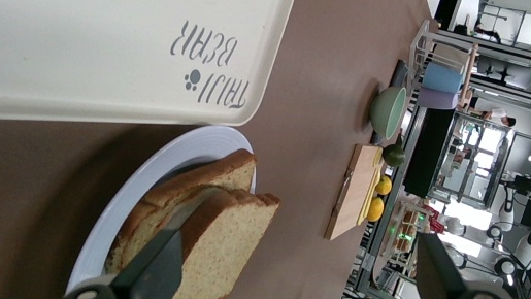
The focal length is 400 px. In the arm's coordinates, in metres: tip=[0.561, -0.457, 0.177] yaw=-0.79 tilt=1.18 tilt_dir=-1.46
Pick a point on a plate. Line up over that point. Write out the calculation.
Plate: at (205, 144)
Spot straight below the gripper: (23, 121)
Error right in the image ≈ 0.097 m
Error up in the image ≈ -0.096 m
Image right, in the arm's axes = (cos(yaw), sin(yaw)) = (cos(-0.79), sin(-0.79)) = (0.704, -0.710)
Image up, in the arm's axes = (-sin(yaw), cos(yaw)) = (0.710, 0.704)
Move = error right * image right + error up * image up = 0.097 * (0.704, -0.710) + (-0.096) * (0.710, 0.704) = (0.000, -0.136) m
Goal = tip + move = (0.561, -0.457) + (0.000, -0.136) = (0.561, -0.593) m
Distance to move = sqrt(0.000^2 + (-0.136)^2) = 0.136 m
Lined up before the move (within 0.02 m)? 0.136 >= 0.02, so no
